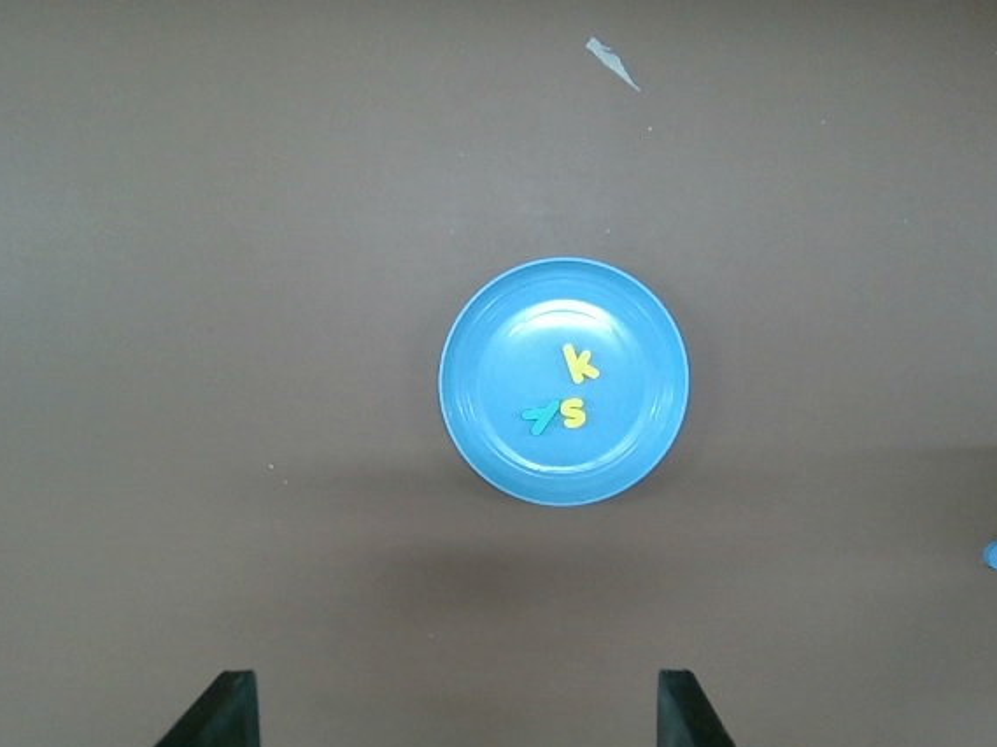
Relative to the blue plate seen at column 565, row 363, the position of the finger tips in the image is lower.
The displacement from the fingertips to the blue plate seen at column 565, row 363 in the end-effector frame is 6.0 centimeters to the right, 8.0 centimeters up and 39.7 centimeters forward.
